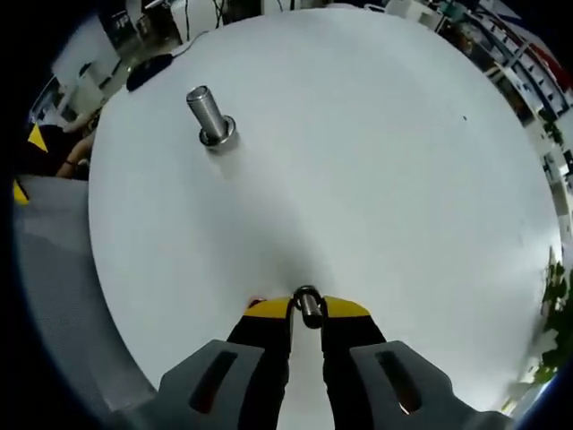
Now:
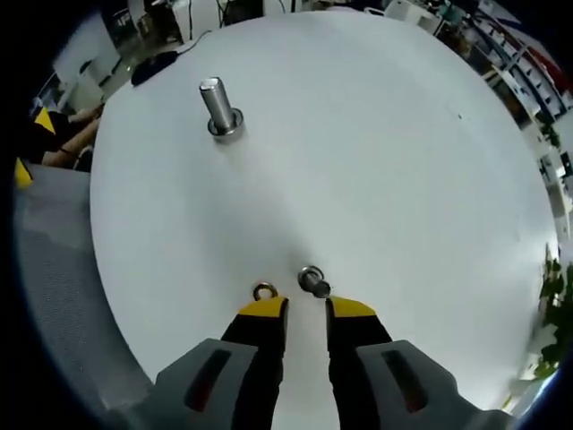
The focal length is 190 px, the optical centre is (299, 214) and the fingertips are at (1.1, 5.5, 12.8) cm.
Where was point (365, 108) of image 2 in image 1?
[367, 110]
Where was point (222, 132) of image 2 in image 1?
[214, 142]
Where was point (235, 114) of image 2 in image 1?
[227, 122]
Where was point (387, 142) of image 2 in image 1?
[389, 146]
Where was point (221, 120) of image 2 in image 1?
[212, 130]
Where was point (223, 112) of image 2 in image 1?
[214, 121]
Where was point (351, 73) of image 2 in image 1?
[352, 72]
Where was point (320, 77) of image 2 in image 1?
[319, 77]
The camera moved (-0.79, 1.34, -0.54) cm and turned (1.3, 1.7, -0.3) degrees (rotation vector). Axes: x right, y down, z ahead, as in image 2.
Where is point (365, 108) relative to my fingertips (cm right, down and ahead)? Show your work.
In image 1: (367, 110)
Lens distortion: too large to triangulate
Estimated depth ≈ 18.6 cm
Right of the camera ≈ 7.7 cm
Down from the camera ≈ -12.3 cm
From the fingertips = (right, down, depth) − fingertips = (7.7, -12.3, 18.6) − (1.1, 5.5, 12.8) = (6.6, -17.8, 5.8) cm
Would the fingertips close on that exact spot? no
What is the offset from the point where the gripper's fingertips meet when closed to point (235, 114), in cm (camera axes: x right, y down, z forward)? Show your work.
In image 1: (227, 122)
Lens distortion: large, but it has little effect on this depth
Without the rotation = (227, 122) rotated by (-1.3, -1.7, 0.3) degrees = (222, 126)
Parallax in x = 222 − 235 = -13 px
Pixels from centre = 222 − 299 = -77 px
Depth = (focal length × move right − pixels from centre × move ahead) / parallax = (190 × (-0.79) − (-77) × (-0.54)) / (-13) = (-150.1 − 41.58) / (-13) = -191.68 / (-13) = 14.7 cm
Right of the camera ≈ -5.9 cm
Down from the camera ≈ -9.0 cm
From the fingertips = (right, down, depth) − fingertips = (-5.9, -9.0, 14.7) − (1.1, 5.5, 12.8) = (-7.0, -14.5, 1.9) cm
Would the fingertips close on that exact spot? no
